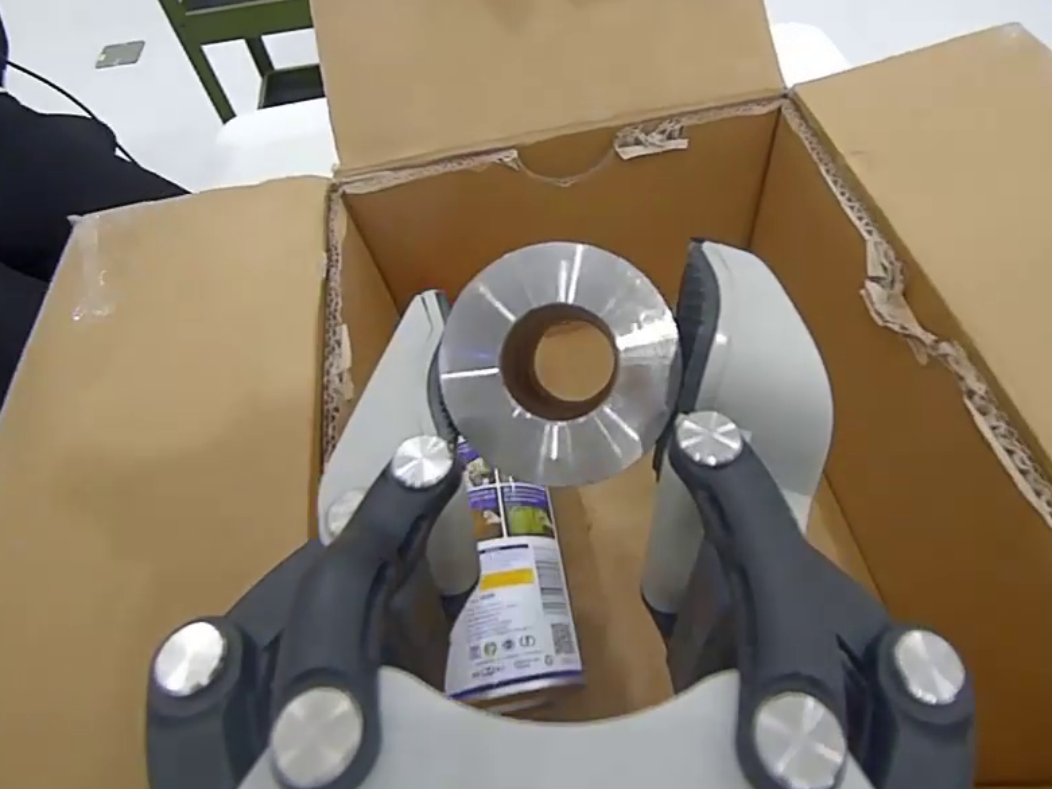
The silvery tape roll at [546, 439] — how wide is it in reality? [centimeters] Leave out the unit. 4.0
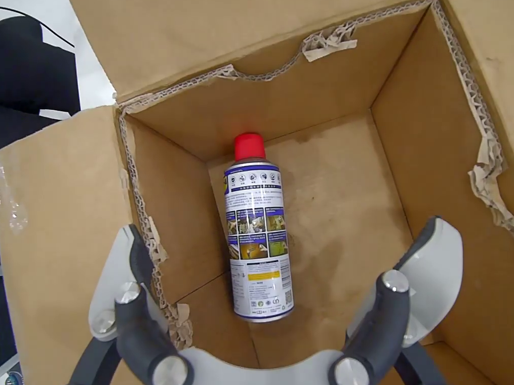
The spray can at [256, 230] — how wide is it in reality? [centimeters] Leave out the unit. 6.0
